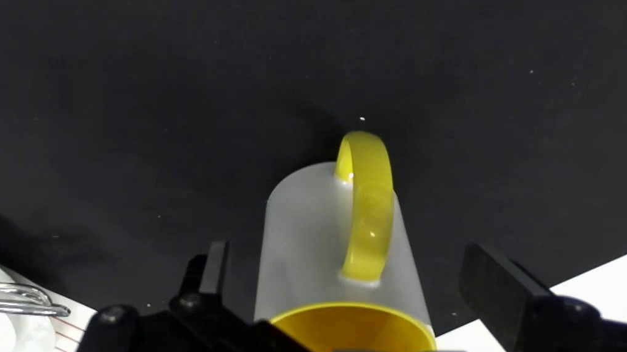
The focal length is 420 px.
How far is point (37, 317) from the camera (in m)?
0.34
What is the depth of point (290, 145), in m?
0.23
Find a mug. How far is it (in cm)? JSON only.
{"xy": [338, 296], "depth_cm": 16.8}
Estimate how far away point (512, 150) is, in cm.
22.2
